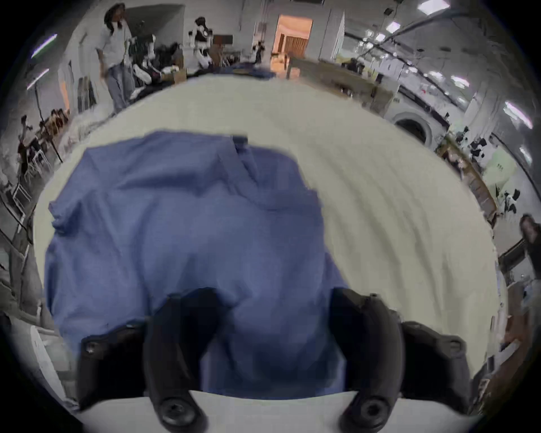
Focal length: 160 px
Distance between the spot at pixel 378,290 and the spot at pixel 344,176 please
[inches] Roughly 5.6 in.
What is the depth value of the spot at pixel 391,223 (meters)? That's 0.163 m.
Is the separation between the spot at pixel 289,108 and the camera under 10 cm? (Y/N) N.
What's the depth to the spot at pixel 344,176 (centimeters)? Close to 19.0 cm.
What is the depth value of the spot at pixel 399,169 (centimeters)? Looks like 25.0 cm.
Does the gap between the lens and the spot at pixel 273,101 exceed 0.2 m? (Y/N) Y.
